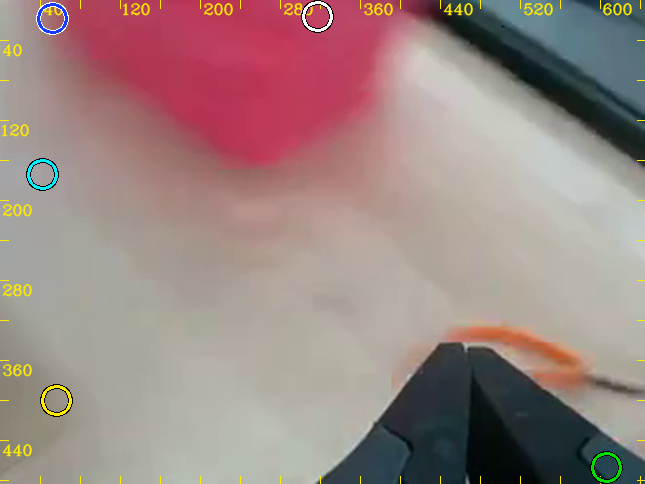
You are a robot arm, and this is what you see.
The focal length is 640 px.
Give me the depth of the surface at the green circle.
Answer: roughly 2.4 inches
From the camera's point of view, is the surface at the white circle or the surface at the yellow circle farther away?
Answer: the surface at the white circle
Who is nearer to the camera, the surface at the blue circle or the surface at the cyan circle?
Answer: the surface at the cyan circle
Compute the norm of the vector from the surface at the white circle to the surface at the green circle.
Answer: roughly 14.2 inches
